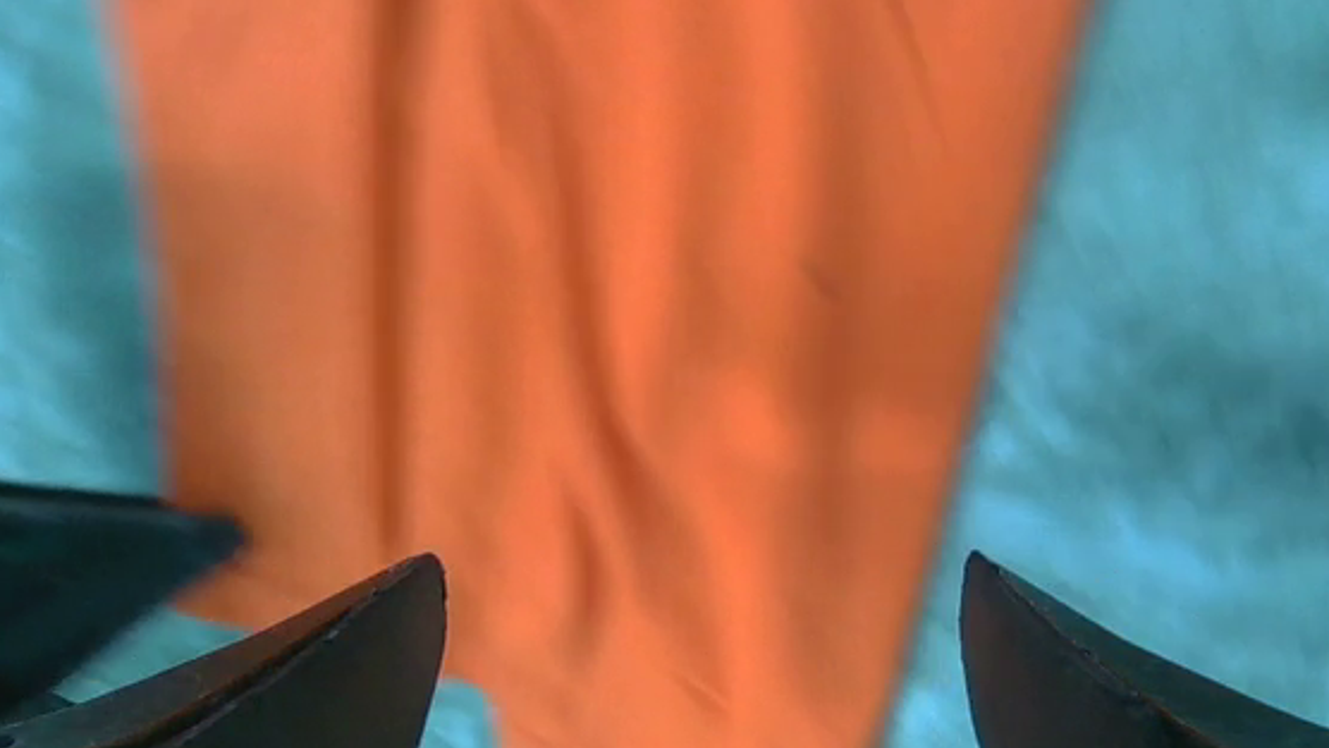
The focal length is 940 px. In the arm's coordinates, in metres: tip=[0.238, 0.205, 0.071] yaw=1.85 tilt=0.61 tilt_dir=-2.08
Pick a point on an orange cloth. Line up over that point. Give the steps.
Orange cloth: at (586, 218)
Spot straight below the gripper: (836, 438)
Error right in the picture ~ -0.058 m
Error up in the picture ~ 0.042 m
Picture right, in the arm's axes = (cos(yaw), sin(yaw)) = (cos(1.85), sin(1.85)) = (-0.276, 0.961)
Picture up, in the arm's axes = (-sin(yaw), cos(yaw)) = (-0.961, -0.276)
Move = error right * picture right + error up * picture up = -0.058 * (-0.276, 0.961) + 0.042 * (-0.961, -0.276) = (-0.024, -0.067) m
New position = tip + move = (0.238, 0.205) + (-0.024, -0.067) = (0.214, 0.138) m
Distance to move = sqrt((-0.024)**2 + (-0.067)**2) = 0.071 m
Lined up before the move (within 0.02 m)? 0.071 >= 0.02, so no
